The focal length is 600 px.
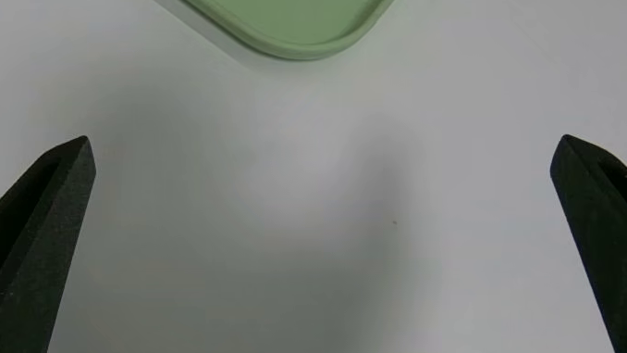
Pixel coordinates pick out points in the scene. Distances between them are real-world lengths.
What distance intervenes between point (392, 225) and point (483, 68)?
0.077 meters

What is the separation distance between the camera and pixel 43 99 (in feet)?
0.641

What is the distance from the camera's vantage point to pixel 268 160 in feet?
0.681

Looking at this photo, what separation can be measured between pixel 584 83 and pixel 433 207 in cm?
8.9

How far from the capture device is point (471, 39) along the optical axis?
244 millimetres

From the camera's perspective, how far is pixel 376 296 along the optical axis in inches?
7.93

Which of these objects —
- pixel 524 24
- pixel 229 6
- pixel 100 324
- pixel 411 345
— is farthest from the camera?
pixel 524 24

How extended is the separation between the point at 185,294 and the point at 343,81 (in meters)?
0.096

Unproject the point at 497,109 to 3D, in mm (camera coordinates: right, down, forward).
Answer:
(70, -26, 236)

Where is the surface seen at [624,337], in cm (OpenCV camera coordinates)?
(4.7, 2.4, 9.3)

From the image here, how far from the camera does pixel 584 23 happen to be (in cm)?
26.1

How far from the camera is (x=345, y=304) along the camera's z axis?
19.8 centimetres

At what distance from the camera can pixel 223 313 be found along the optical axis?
0.616ft

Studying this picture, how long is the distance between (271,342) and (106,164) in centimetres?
7.9

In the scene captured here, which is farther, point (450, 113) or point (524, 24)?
point (524, 24)

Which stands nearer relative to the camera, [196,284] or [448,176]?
[196,284]

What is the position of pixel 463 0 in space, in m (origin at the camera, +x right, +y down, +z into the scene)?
(0.061, -0.071, 0.250)

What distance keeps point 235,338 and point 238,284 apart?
0.017 meters

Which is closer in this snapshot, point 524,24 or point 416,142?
point 416,142

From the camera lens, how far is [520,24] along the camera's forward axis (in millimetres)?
252

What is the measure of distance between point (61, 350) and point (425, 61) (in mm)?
165

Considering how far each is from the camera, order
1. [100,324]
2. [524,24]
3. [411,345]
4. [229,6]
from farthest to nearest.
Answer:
[524,24] > [229,6] > [411,345] > [100,324]

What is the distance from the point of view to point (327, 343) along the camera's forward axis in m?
0.193
